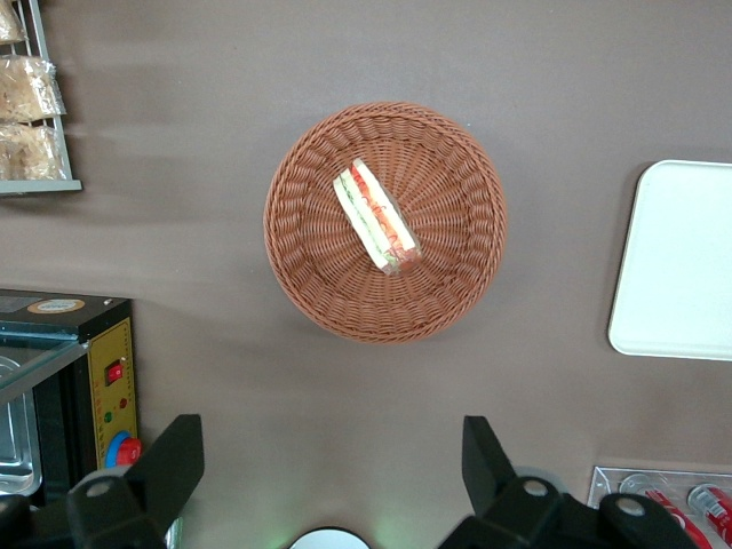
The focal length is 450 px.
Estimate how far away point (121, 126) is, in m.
0.568
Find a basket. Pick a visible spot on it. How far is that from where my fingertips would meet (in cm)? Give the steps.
Where the fingertips would meet: pixel (336, 422), depth: about 16.3 cm
Basket: pixel (436, 170), depth: about 55.8 cm
Forward = object depth - fingertip depth = 55.8 - 16.3 = 39.5 cm
Right of the fingertips: about 9.7 cm
Down from the fingertips: about -19.0 cm
Total distance = sqrt(forward^2 + right^2 + down^2) = sqrt(39.5^2 + 9.7^2 + (-19.0)^2) = 44.9 cm
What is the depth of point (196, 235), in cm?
60.0
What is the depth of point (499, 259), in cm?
54.0
